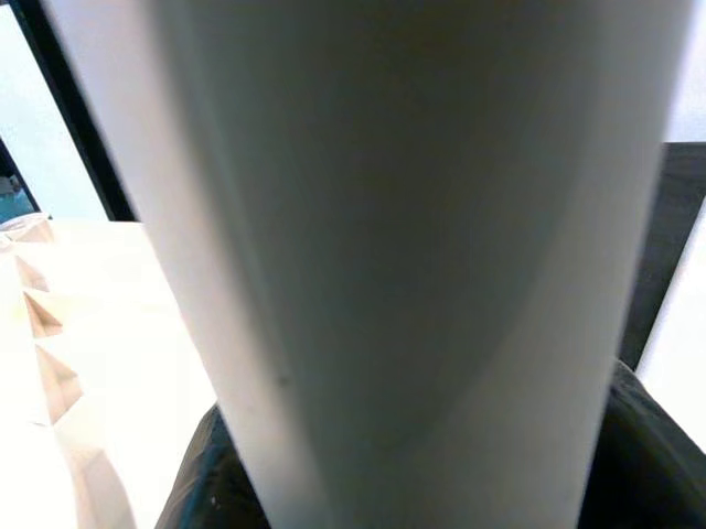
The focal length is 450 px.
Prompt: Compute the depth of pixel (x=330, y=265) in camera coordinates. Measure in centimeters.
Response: About 4.7 centimeters.

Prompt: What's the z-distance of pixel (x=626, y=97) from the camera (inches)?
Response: About 1.9 inches.

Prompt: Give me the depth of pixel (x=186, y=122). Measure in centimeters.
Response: About 4.6 centimeters.

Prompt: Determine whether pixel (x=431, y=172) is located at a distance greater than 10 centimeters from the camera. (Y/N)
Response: N.

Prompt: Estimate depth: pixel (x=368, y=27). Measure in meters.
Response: About 0.039 meters.

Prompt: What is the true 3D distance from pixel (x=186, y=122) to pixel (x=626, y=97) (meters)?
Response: About 0.047 meters.

